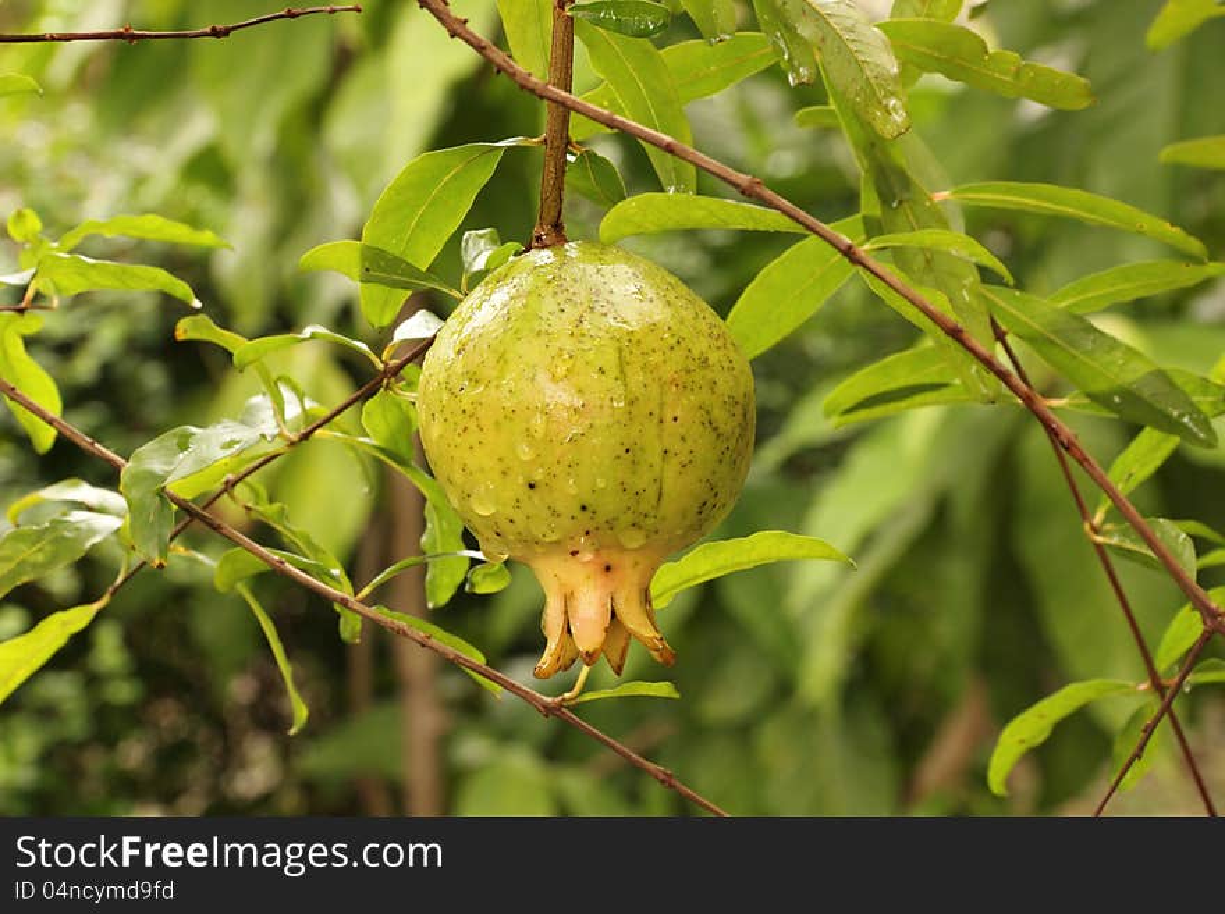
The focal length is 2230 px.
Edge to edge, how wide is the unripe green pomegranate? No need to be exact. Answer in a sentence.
To fit around the unripe green pomegranate, the fingers should spread 64 millimeters.

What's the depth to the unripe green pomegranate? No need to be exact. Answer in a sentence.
The unripe green pomegranate has a depth from the camera of 424 millimeters.

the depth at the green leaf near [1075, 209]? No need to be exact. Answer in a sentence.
In this image, the depth of the green leaf near [1075, 209] is roughly 494 millimeters.

